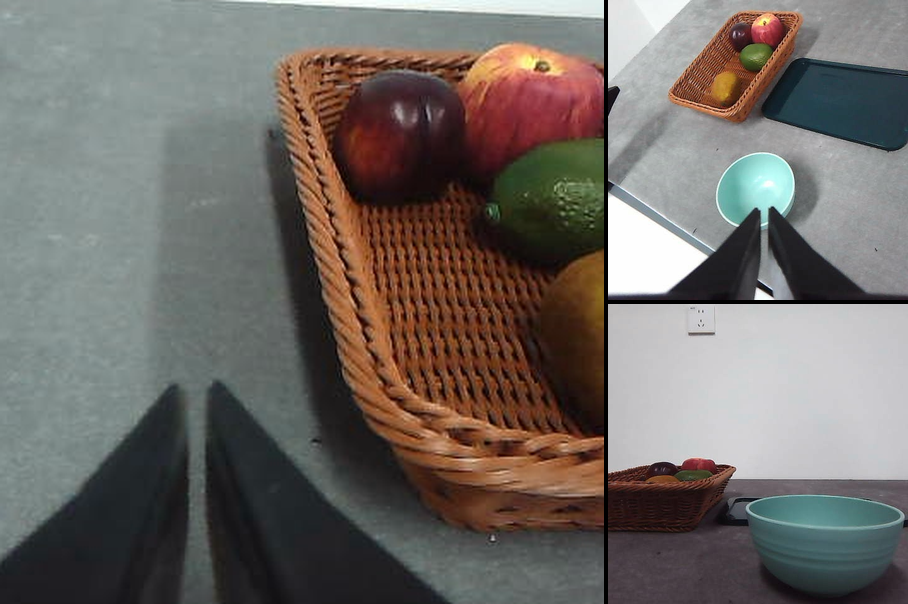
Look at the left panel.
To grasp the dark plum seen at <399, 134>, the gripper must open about six centimetres.
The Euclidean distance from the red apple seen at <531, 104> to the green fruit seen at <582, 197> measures six centimetres.
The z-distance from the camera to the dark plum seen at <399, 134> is thirty-seven centimetres.
